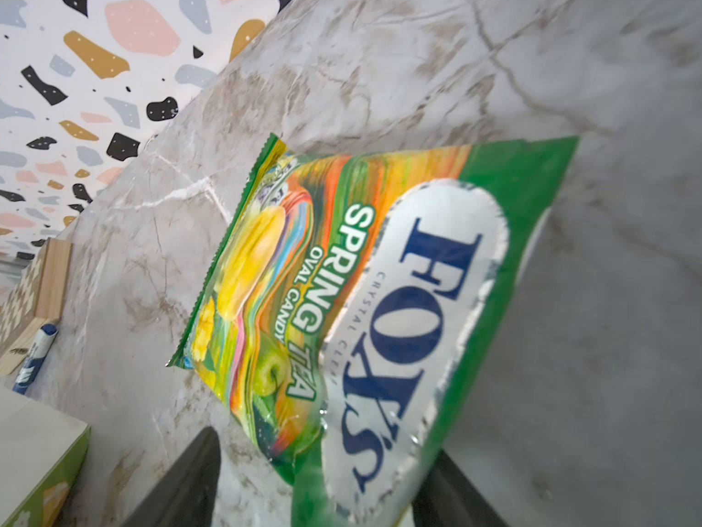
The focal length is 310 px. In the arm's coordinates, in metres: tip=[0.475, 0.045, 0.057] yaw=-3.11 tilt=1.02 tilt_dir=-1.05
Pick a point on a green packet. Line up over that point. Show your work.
Green packet: at (363, 276)
Going straight down, the gripper lands at: (318, 441)
Error right in the image: about 0.021 m
Error up in the image: about 0.045 m
Image right, in the arm's axes = (cos(yaw), sin(yaw)) = (cos(-3.11), sin(-3.11)) = (-1.000, -0.032)
Image up, in the arm's axes = (-sin(yaw), cos(yaw)) = (0.032, -1.000)
Move = error right * image right + error up * image up = 0.021 * (-1.000, -0.032) + 0.045 * (0.032, -1.000) = (-0.020, -0.046) m
Goal = tip + move = (0.475, 0.045) + (-0.020, -0.046) = (0.455, -0.001) m
Distance to move = sqrt((-0.020)^2 + (-0.046)^2) = 0.050 m
Lined up to begin with (within 0.02 m)? 0.050 >= 0.02, so no
